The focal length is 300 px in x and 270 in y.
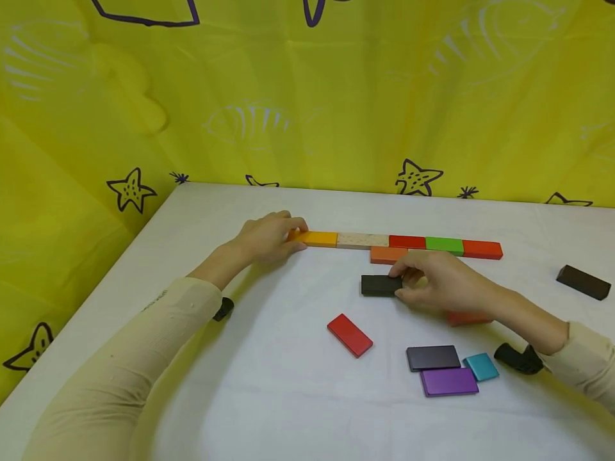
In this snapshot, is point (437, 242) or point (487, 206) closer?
point (437, 242)

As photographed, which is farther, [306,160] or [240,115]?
[306,160]

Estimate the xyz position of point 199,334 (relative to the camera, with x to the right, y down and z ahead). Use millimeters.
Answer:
(-154, 165, 444)

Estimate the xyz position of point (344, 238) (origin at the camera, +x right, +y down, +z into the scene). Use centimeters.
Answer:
(6.4, 1.5, 52.7)

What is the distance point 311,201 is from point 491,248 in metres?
0.34

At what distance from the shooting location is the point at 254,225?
1.573 feet

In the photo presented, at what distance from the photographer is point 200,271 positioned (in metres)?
0.40

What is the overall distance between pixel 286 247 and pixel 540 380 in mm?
389

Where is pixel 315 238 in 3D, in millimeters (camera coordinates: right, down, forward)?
(14, 15, 531)

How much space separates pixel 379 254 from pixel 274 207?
232 millimetres

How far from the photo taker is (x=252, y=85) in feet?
1.56

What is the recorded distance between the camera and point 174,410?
1.237ft

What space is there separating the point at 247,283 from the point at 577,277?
504mm

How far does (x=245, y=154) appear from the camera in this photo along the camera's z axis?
0.60 metres

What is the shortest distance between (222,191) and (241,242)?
0.873 feet

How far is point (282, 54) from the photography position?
0.43m

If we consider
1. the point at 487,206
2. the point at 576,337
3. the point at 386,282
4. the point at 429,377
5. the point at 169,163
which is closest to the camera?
the point at 576,337

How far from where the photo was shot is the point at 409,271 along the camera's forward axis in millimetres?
445

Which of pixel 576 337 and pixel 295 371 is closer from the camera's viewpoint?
pixel 576 337

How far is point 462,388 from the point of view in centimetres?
34.6

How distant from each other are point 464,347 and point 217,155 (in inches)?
22.00

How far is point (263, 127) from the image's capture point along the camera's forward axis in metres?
0.53

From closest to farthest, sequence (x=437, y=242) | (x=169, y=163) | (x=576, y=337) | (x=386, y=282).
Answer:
1. (x=576, y=337)
2. (x=386, y=282)
3. (x=437, y=242)
4. (x=169, y=163)
